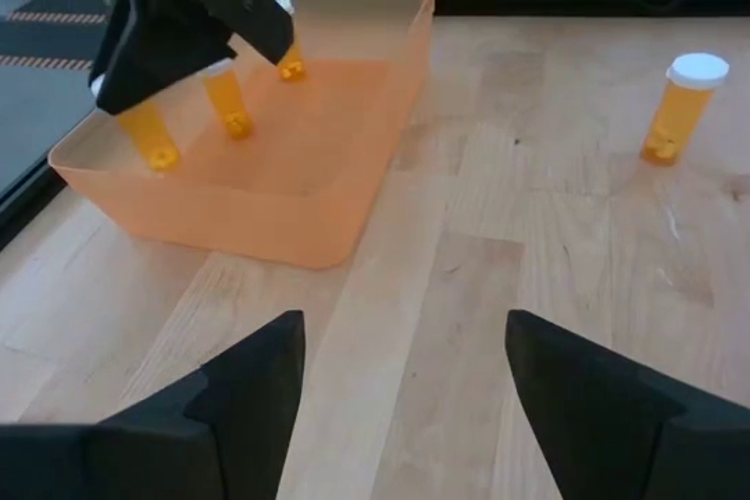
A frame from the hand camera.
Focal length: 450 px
Which way to the orange medicine bottle @ <699, 70> from the tool tip, left or right?
right
Is the orange bin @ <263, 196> at a distance of less than 300 mm from the tips of the gripper fingers? (yes/no)
yes
My hand camera: how far up or down to the orange medicine bottle @ <699, 70> from my aim, in millimeters? Roughly is fine. Just the number. Count up as positive.
67
